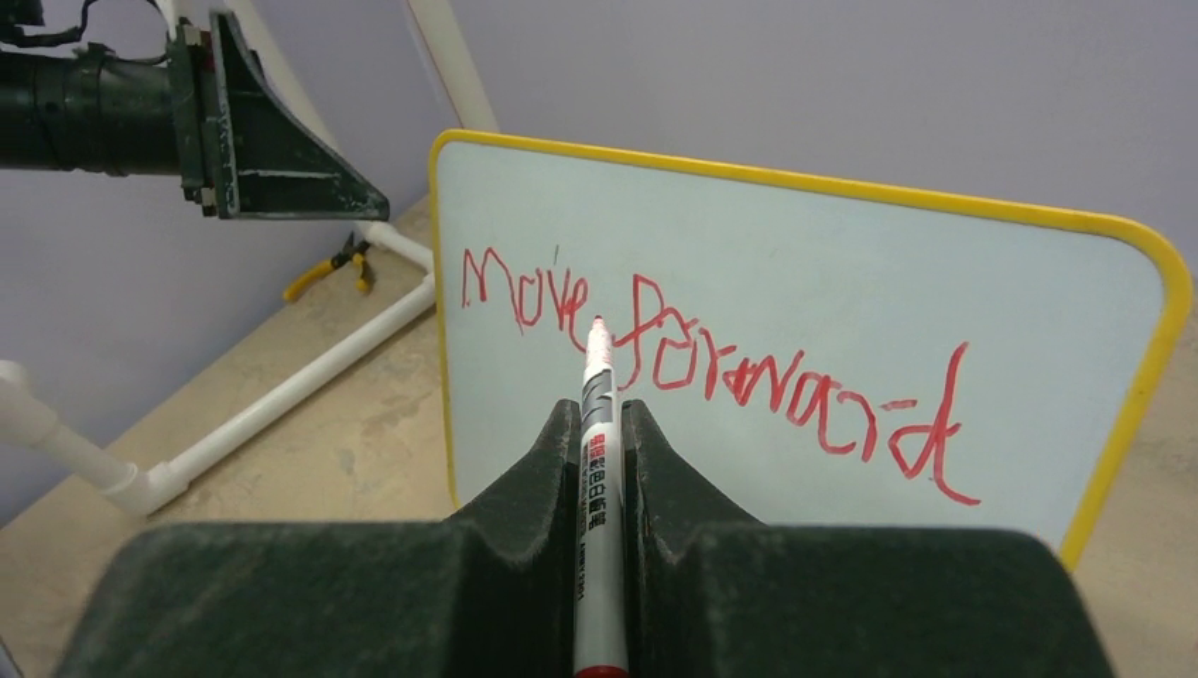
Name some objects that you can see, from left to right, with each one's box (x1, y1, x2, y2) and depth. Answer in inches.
- white plastic pipe: [0, 362, 136, 492], 18.1 in
- white plastic pipe: [168, 275, 434, 483], 22.9 in
- white plastic pipe: [408, 0, 499, 131], 15.4 in
- whiteboard with yellow frame: [429, 130, 1191, 565], 9.8 in

